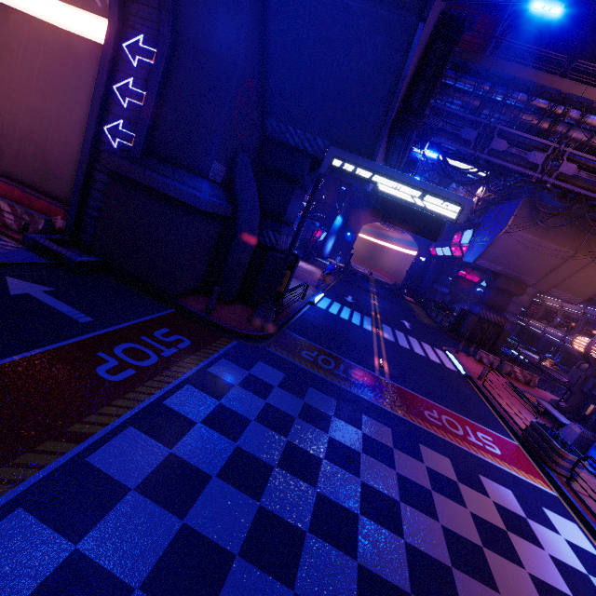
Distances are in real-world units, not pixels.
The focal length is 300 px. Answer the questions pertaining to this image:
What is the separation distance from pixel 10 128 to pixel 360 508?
60.9ft

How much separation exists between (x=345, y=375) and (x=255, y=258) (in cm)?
654

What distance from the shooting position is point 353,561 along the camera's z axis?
15.9 feet

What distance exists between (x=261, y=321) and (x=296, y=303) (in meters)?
5.93

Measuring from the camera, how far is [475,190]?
2218 inches

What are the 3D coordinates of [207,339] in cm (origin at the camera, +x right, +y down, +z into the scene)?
(-297, 135, 973)

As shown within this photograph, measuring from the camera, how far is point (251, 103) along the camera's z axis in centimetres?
1125

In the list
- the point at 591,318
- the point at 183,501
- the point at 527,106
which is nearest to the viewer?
the point at 183,501

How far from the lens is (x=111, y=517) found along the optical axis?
4.07m

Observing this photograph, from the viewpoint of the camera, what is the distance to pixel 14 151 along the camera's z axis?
12.6 meters

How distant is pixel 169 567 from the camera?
381 centimetres

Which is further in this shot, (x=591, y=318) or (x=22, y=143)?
(x=591, y=318)

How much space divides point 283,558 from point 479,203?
217ft

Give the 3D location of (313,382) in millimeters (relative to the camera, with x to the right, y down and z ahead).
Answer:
(510, 2799, 9898)

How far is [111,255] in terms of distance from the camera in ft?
37.8

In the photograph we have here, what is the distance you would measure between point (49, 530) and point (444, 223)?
11674 mm

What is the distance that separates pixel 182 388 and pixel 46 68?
559 inches

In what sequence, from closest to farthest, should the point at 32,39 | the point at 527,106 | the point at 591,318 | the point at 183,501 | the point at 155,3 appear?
the point at 183,501 < the point at 155,3 < the point at 32,39 < the point at 527,106 < the point at 591,318

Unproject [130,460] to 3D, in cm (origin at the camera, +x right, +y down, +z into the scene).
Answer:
(-276, 268, 492)

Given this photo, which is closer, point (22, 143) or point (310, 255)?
point (22, 143)

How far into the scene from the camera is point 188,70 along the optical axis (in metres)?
10.2

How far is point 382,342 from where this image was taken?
1797 centimetres
